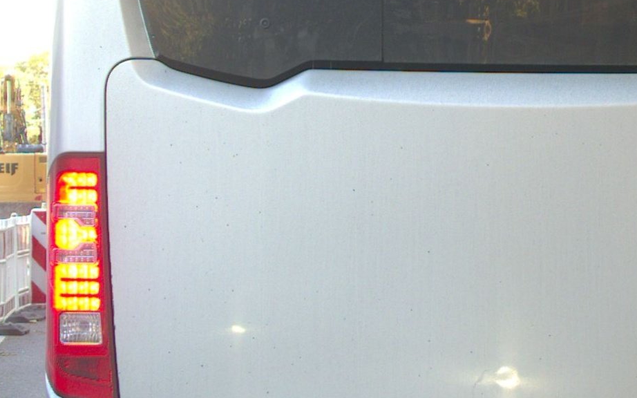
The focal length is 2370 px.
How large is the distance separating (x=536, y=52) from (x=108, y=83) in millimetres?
1132

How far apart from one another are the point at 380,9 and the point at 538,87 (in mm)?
473

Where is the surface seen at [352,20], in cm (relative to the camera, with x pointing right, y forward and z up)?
(9, 627, 47)

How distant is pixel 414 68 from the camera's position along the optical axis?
629cm

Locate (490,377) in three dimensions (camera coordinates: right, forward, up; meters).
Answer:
(0.46, 6.29, -0.47)

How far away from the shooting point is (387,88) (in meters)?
6.27

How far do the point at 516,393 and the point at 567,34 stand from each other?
3.11 feet

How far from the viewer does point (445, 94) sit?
6261 millimetres

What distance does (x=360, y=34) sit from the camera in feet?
20.5

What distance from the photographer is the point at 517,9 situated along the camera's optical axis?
6260mm

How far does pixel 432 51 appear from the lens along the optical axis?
6.24 metres

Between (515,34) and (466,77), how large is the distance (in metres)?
0.18

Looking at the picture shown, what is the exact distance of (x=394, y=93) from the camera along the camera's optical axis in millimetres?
6260

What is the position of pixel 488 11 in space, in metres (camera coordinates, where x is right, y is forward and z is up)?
(0.45, 6.24, 0.49)

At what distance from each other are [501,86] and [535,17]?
0.66 ft

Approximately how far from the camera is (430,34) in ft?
20.6

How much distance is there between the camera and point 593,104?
246 inches

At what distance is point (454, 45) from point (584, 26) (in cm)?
35
